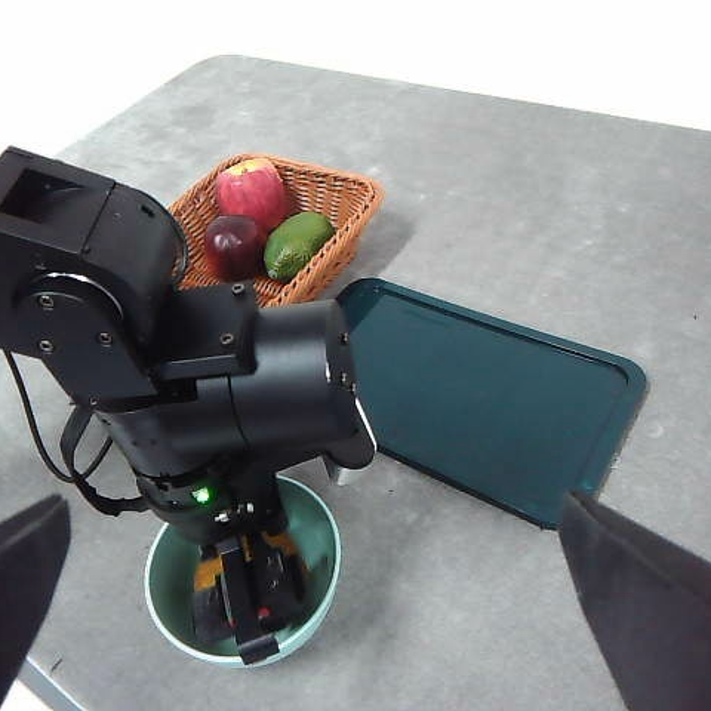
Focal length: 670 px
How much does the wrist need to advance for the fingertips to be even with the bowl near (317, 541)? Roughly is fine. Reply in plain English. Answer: Looks like 0.25 meters.
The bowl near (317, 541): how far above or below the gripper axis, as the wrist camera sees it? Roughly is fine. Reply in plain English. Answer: It's 0.20 meters down.
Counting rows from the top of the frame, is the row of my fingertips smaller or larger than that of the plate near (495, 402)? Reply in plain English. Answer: The row number is larger for the fingertips.
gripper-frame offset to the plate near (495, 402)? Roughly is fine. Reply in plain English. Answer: Move 0.14 meters to the right, 0.15 meters down and 0.36 meters forward.
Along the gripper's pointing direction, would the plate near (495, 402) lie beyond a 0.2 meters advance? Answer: Yes.
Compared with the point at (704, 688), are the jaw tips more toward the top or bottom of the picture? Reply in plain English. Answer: The jaw tips are closer to the top edge than the point at (704, 688).
